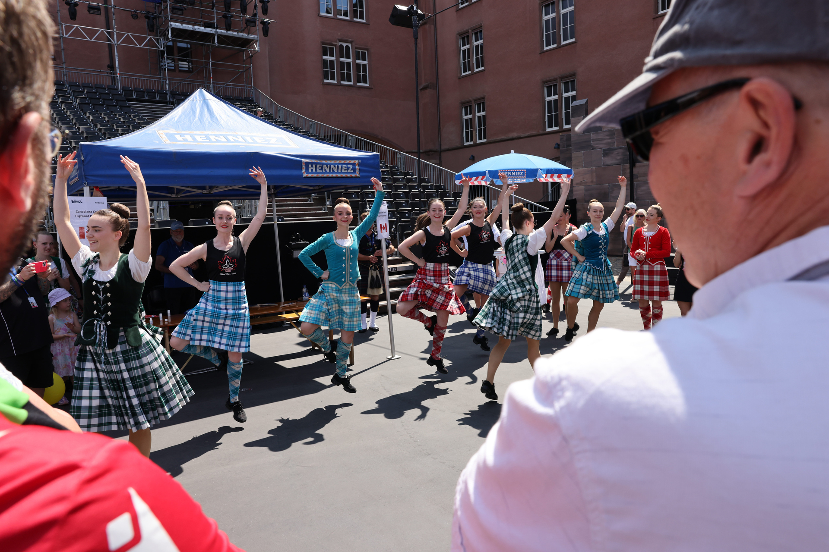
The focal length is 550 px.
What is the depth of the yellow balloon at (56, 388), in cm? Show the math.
Edge pixels: (61, 377), (48, 403)
Actual span ≈ 29.1 cm
Span in the image = √((61 - 48)² + (403 - 377)²) = 29 px
Depth = focal length · actual span / span in the image = 550 · 29.1 / 29 = 551.9 cm
